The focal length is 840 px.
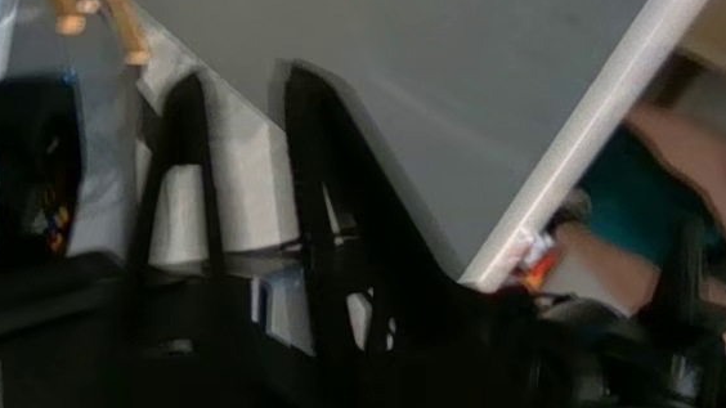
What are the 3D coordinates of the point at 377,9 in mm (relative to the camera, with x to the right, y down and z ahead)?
(3, -60, 260)

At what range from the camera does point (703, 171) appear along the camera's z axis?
1.898 meters

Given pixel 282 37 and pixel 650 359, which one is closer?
pixel 282 37

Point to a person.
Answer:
[720,219]

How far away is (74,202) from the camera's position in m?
0.826

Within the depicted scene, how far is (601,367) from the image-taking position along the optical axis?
2.125ft

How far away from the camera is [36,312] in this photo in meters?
0.508

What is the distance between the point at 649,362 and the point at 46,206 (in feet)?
1.899

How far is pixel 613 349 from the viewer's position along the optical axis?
0.641 meters

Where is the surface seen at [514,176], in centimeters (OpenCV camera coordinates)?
(3.8, -0.8, 23.4)

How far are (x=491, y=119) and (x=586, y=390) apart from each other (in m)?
0.454

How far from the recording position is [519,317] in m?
0.706

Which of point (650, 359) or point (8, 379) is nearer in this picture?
point (8, 379)

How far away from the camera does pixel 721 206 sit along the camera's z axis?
189.3cm

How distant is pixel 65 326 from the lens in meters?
0.498

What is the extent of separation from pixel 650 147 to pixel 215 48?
1811 millimetres

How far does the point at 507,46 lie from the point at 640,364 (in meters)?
0.445
